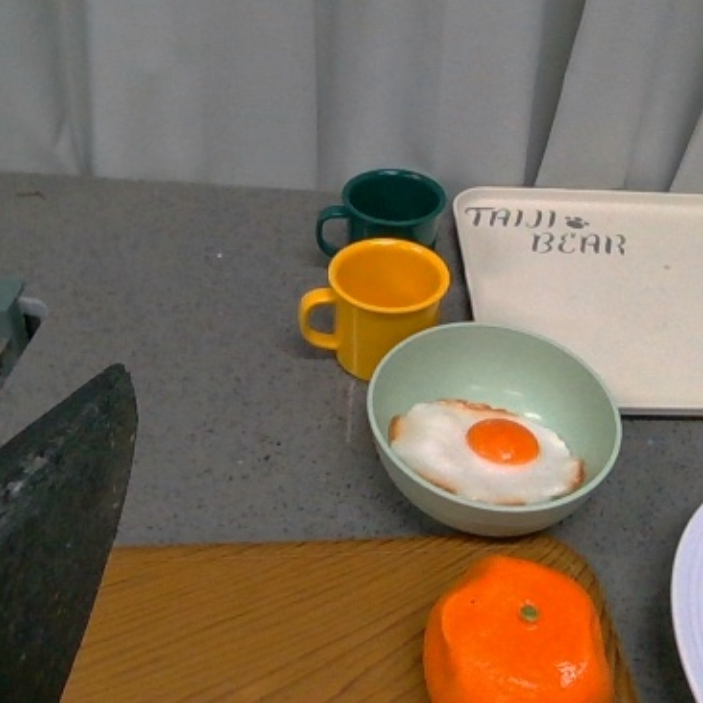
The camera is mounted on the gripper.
How far would my fingertips travel in a straight line to get to the orange? [centimeters] Answer: 23.1 centimetres.
